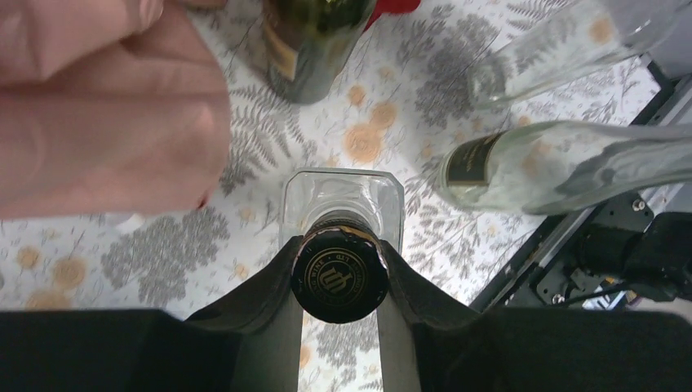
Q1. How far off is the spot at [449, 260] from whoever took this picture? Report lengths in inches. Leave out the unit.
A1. 16.9

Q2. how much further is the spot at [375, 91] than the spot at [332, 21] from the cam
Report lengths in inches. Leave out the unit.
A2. 7.8

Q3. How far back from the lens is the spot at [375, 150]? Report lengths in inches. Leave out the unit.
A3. 16.1

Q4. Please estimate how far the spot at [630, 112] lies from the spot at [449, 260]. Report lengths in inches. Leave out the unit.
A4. 13.2

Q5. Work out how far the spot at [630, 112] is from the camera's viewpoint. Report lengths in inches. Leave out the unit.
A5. 18.9

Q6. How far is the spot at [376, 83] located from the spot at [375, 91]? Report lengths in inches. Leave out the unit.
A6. 0.4

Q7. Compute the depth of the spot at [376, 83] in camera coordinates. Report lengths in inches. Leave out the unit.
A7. 16.1

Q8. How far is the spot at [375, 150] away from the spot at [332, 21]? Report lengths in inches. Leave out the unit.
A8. 8.3

